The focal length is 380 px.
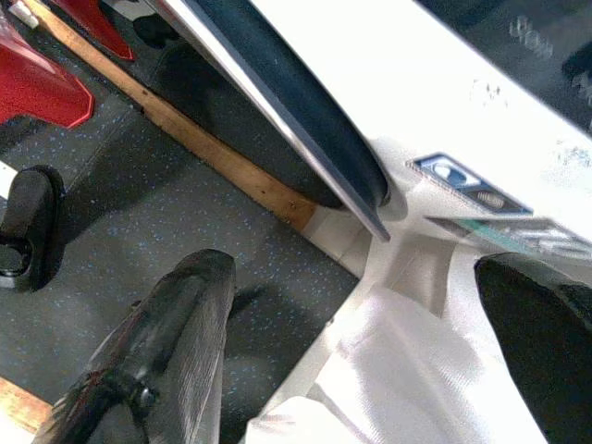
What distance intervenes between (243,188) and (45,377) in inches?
17.59

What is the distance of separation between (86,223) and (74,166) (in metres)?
0.091

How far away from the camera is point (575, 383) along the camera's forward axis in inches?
2.67

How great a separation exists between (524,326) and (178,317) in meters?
0.073

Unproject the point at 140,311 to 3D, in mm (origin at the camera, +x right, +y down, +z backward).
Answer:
(-27, 16, -65)

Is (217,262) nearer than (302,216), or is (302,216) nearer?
(217,262)

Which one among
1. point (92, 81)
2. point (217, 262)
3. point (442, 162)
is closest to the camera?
point (217, 262)

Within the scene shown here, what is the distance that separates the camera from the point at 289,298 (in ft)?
2.093

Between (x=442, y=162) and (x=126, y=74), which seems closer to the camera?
(x=442, y=162)

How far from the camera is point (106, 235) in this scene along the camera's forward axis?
23.50 inches

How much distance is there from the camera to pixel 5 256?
1.727ft

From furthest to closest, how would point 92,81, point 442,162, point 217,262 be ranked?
point 92,81 → point 442,162 → point 217,262

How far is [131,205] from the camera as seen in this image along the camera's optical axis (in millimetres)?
598

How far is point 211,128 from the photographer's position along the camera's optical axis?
57.0cm

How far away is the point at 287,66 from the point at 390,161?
6.7 centimetres

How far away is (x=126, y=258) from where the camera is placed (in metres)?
0.602

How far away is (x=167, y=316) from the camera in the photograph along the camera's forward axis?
0.064m

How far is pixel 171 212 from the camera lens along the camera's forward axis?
0.605 meters

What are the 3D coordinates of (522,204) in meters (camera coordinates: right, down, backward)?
(0.087, -0.005, -0.143)

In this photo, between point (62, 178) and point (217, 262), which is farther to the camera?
point (62, 178)

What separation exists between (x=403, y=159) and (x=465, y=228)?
0.069 metres

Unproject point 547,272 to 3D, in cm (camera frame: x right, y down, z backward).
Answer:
(5.4, 1.1, -7.9)

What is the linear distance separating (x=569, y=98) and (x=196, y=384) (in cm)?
10.6
